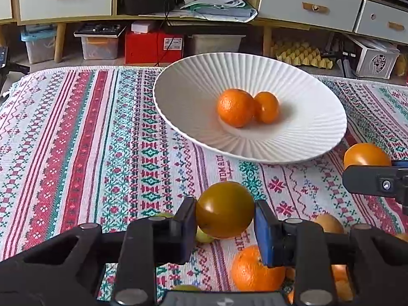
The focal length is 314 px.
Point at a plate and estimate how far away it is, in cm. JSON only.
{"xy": [183, 95], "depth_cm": 29.2}
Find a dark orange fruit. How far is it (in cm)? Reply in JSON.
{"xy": [224, 208], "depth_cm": 12.4}
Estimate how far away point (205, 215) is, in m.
0.125
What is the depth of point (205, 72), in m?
0.326
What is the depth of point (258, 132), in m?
0.289
